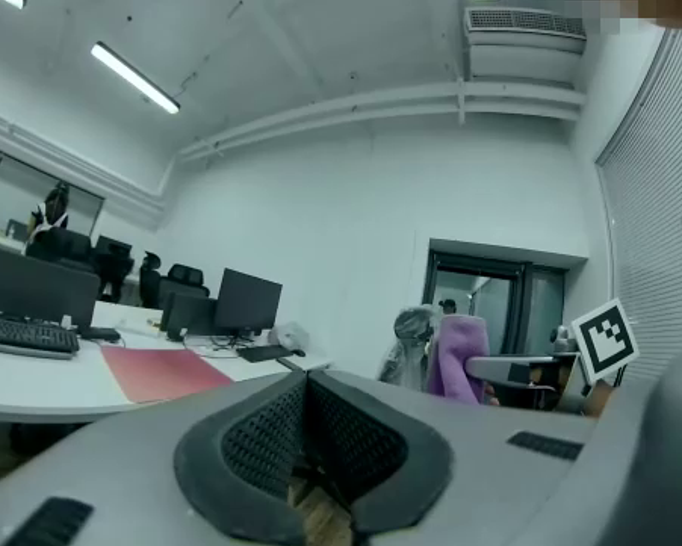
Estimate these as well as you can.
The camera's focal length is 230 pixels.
pixel (102, 203) z distance from camera	2.29 m
est. distance pixel (102, 203) to pixel (501, 380)	4.50 m
camera range to pixel (203, 71)	1.83 m
depth reading for pixel (328, 165)	2.19 m
